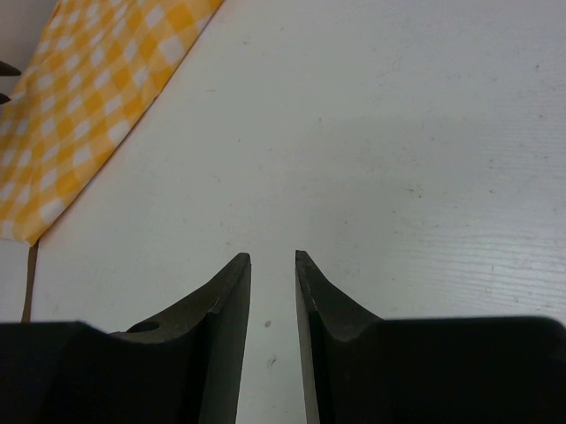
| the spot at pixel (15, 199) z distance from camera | 45.5 cm |
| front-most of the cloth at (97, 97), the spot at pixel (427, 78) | the spot at pixel (427, 78) |
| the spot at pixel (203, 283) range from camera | 29.1 cm |
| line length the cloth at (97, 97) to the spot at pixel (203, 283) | 30.6 cm |
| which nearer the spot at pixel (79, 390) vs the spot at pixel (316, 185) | the spot at pixel (79, 390) |
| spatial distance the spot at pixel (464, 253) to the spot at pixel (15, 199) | 52.6 cm |
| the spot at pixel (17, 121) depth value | 53.2 cm |
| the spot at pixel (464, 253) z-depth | 22.2 cm |
